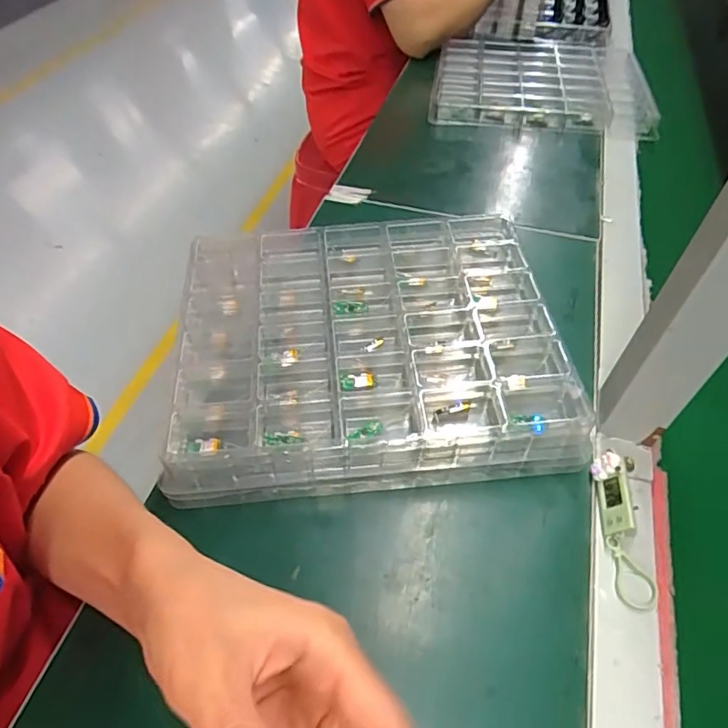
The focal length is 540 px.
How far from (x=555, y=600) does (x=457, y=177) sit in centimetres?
47.9

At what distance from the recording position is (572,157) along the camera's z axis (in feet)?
2.215

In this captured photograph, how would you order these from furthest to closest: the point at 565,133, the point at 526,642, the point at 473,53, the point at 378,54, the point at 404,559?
the point at 378,54, the point at 473,53, the point at 565,133, the point at 404,559, the point at 526,642

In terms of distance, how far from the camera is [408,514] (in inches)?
14.66

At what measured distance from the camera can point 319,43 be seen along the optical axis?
950 millimetres

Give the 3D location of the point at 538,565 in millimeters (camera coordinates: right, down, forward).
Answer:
(113, 130, 349)

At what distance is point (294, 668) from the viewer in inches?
7.58

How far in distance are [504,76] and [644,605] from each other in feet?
2.354

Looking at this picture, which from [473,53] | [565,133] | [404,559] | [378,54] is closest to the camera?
[404,559]

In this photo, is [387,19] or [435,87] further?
[387,19]

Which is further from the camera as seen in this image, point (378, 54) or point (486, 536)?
point (378, 54)

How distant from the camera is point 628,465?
39.2 cm

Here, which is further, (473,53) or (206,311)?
(473,53)

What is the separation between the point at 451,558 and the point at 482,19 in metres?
0.891

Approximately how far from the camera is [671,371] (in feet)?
1.142

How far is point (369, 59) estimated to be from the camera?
3.081ft

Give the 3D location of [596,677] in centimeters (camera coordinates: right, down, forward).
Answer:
(13.4, 18.1, 31.1)

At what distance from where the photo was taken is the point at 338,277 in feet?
1.553

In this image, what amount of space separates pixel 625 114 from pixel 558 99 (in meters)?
0.088

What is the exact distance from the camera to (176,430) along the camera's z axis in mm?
380

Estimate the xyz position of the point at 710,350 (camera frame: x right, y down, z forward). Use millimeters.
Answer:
(209, -8, 325)

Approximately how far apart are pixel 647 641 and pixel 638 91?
0.691m

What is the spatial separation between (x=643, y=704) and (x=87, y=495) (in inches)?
13.30
